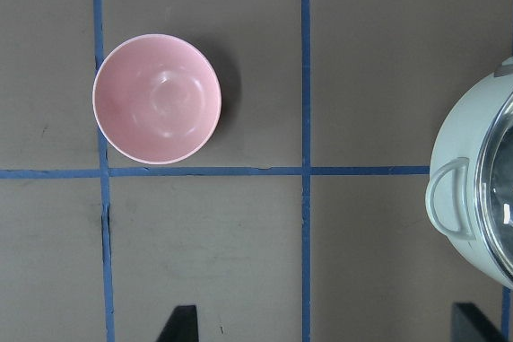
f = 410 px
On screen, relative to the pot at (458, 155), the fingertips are lower.
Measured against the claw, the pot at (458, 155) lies right.
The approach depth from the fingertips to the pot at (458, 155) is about 23.2 centimeters.
